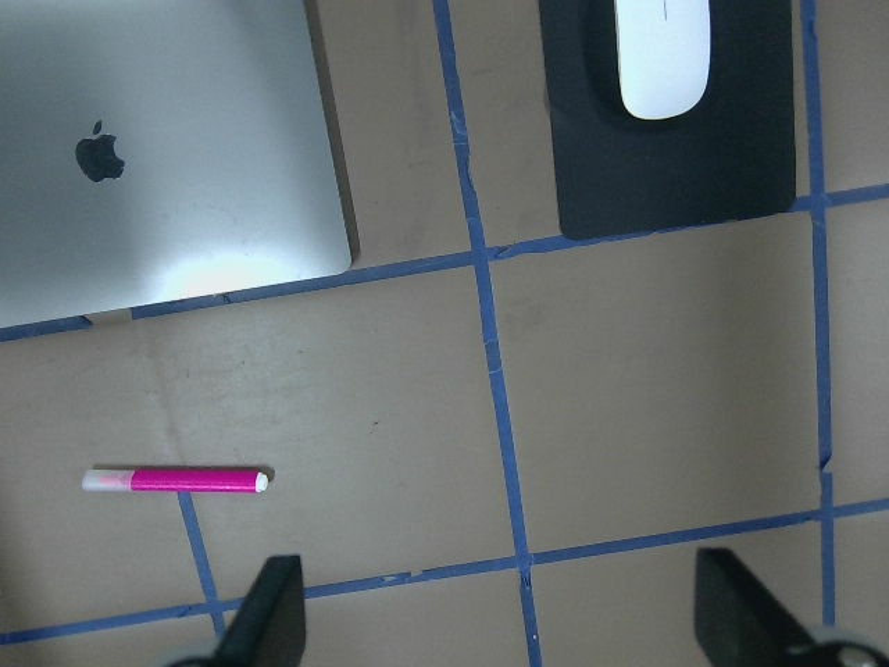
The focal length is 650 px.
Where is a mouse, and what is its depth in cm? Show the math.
Pixel: (663, 63)
Endpoints: (618, 60), (709, 60)
Span in the image = 709 - 618 = 91 px
Real span ~ 5.8 cm
Depth = focal length * real span / span in the image = 650 * 5.8 / 91 = 41.4 cm
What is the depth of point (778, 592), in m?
0.513
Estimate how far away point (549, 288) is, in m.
0.458
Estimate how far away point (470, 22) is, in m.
0.419
